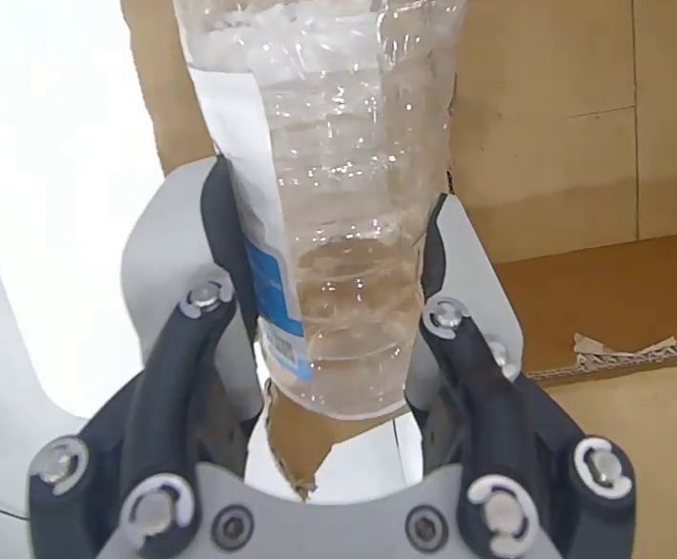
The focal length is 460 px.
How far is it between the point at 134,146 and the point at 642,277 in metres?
0.40

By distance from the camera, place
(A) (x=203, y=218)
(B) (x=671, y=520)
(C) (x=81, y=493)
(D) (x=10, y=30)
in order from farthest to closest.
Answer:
(D) (x=10, y=30) > (B) (x=671, y=520) > (A) (x=203, y=218) > (C) (x=81, y=493)

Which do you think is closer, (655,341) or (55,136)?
(655,341)

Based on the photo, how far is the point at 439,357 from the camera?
3.41 inches

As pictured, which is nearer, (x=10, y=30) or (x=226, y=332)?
(x=226, y=332)

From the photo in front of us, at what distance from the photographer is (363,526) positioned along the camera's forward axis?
0.07 metres

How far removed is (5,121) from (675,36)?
0.54 metres

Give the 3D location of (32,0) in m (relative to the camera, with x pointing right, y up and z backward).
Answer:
(-0.242, 0.216, -0.318)

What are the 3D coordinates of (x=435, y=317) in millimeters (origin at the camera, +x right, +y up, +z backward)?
(19, -7, -91)

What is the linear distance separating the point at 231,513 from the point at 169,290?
0.04 meters

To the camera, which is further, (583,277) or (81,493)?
(583,277)

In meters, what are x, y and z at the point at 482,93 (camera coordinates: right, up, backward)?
(0.112, 0.142, -0.335)

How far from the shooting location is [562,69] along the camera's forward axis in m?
0.33

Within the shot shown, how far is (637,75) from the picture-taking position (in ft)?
1.08

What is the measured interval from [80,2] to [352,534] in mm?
408

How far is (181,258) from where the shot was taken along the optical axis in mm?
95

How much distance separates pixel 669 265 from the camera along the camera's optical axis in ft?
1.06

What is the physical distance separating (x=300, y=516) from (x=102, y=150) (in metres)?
0.38

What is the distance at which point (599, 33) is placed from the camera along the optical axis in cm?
31.9

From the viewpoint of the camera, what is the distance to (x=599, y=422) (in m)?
0.23

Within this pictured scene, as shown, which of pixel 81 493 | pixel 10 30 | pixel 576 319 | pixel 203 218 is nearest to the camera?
pixel 81 493

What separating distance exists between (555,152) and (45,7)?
422 mm

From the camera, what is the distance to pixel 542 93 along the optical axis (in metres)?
0.34
